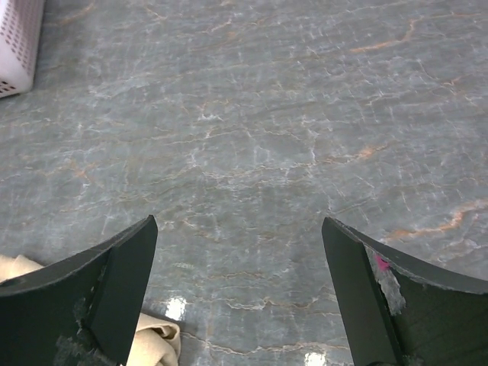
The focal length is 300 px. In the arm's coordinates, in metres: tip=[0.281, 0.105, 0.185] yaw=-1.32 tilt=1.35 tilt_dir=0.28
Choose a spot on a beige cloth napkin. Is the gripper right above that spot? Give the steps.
Beige cloth napkin: at (156, 343)
Where the gripper would land: (264, 282)
Error right in the picture ≈ -0.090 m
Error up in the picture ≈ -0.054 m
Picture right, in the arm's axes = (cos(yaw), sin(yaw)) = (cos(-1.32), sin(-1.32)) = (0.248, -0.969)
Picture up, in the arm's axes = (-sin(yaw), cos(yaw)) = (0.969, 0.248)
Move = error right × picture right + error up × picture up = -0.090 × (0.248, -0.969) + (-0.054) × (0.969, 0.248) = (-0.075, 0.074) m
Target = tip + move = (0.281, 0.105) + (-0.075, 0.074) = (0.206, 0.179) m
Distance to move = √((-0.075)² + 0.074²) = 0.105 m
Lined up (within 0.02 m)? 0.105 ≥ 0.02, so no
